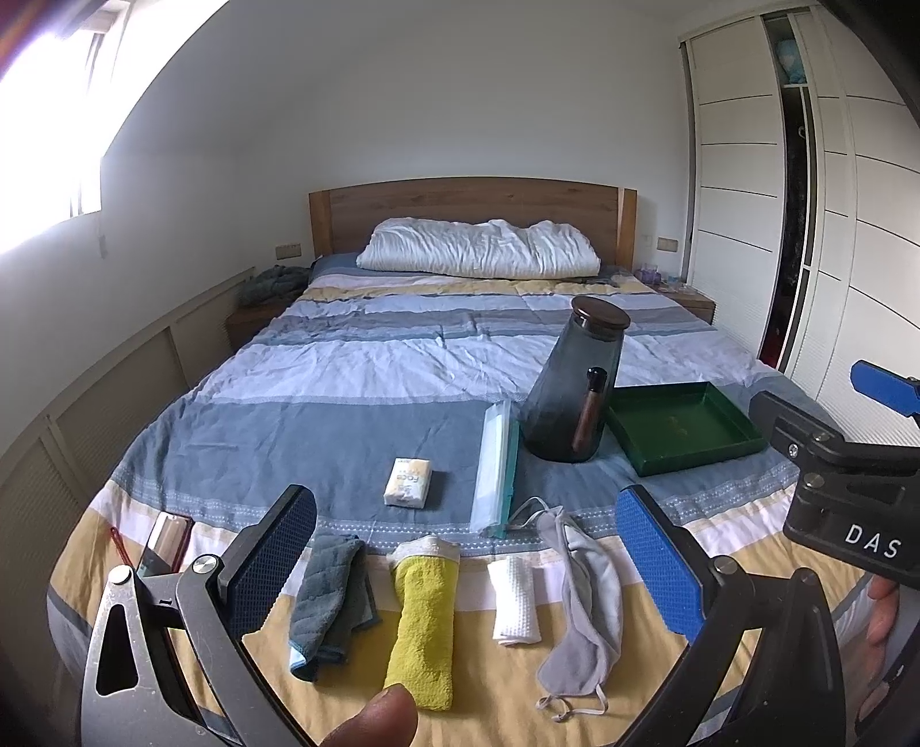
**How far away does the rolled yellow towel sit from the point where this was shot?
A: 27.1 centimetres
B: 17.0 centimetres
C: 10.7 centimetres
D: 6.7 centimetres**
A: 27.1 centimetres

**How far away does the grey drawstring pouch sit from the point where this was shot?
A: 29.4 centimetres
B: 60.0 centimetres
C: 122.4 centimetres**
A: 29.4 centimetres

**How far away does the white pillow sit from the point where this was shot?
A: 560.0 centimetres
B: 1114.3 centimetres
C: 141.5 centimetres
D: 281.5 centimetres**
C: 141.5 centimetres

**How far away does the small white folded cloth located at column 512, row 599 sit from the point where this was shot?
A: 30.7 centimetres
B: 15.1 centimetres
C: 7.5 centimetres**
A: 30.7 centimetres

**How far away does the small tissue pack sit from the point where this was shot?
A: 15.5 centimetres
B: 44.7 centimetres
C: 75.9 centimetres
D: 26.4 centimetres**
B: 44.7 centimetres

